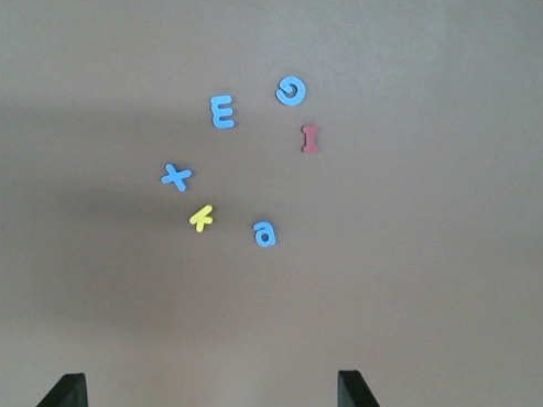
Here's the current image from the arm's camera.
Sweeping a ruler's edge top-to-bottom across the picture, which object does it meet first, the curled blue letter seen at [291, 88] or the small blue letter seen at [264, 234]?
The curled blue letter

If you read the image row by row starting at the bottom edge, which of the small blue letter seen at [264, 234] or the curled blue letter seen at [291, 88] comes up first?
The small blue letter

